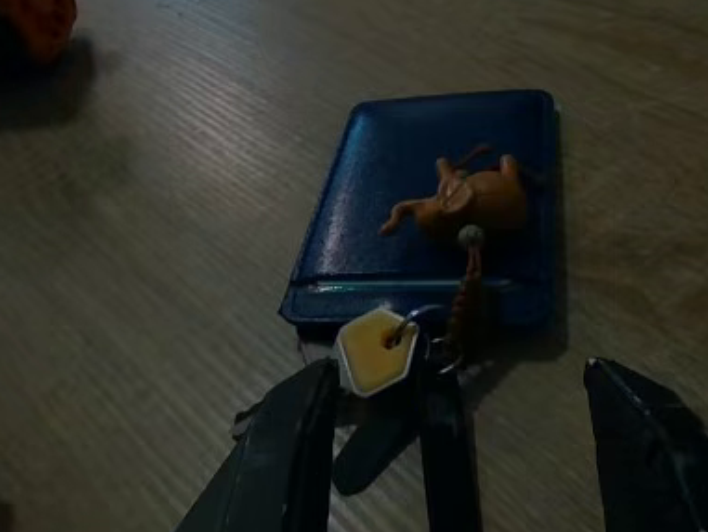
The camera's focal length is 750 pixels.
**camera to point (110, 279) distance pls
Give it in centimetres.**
about 24.0 centimeters

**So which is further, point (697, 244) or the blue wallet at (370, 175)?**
the blue wallet at (370, 175)

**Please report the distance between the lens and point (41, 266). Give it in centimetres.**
about 25.5 centimeters

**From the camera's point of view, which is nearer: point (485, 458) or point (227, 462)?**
point (227, 462)

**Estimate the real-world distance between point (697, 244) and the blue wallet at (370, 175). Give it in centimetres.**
about 9.8 centimeters

